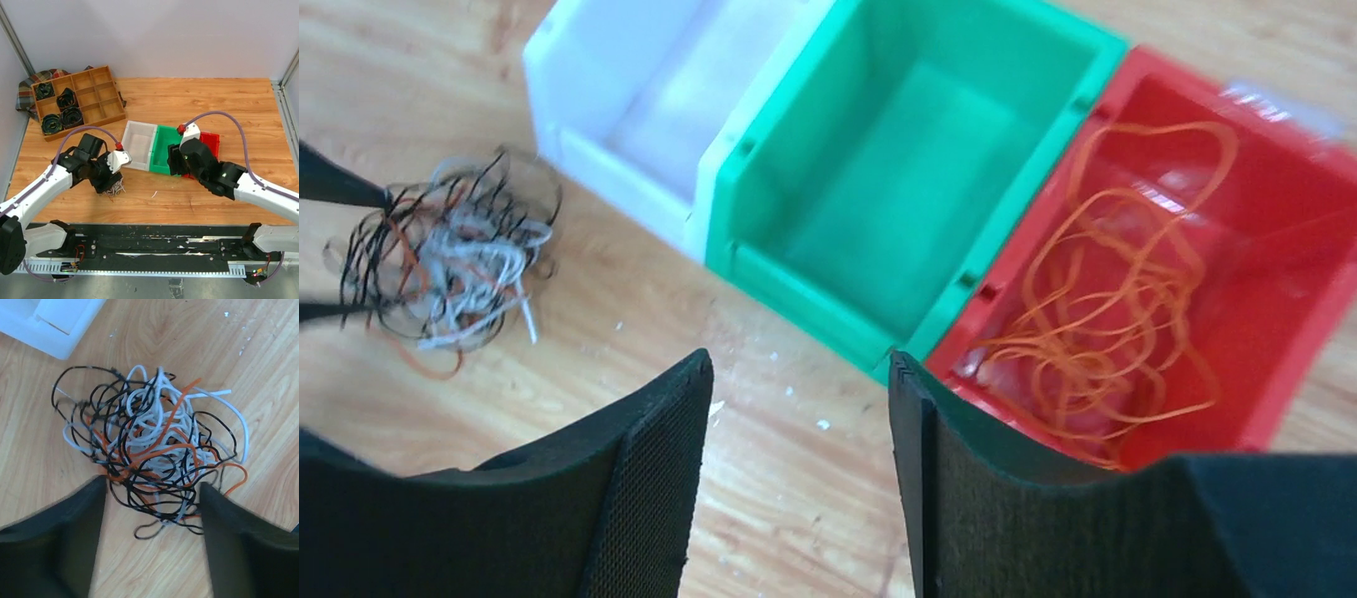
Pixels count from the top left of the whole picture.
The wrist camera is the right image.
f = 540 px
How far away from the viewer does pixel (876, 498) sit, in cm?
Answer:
Around 28.8 centimetres.
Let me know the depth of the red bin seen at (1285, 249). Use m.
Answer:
Around 0.245 metres.
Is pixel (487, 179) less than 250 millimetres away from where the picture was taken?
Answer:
No.
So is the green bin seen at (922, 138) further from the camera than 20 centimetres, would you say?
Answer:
Yes.
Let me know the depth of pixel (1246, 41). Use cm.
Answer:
Around 29.5 centimetres.
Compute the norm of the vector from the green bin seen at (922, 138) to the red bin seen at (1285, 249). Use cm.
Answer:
Around 18.2 centimetres.
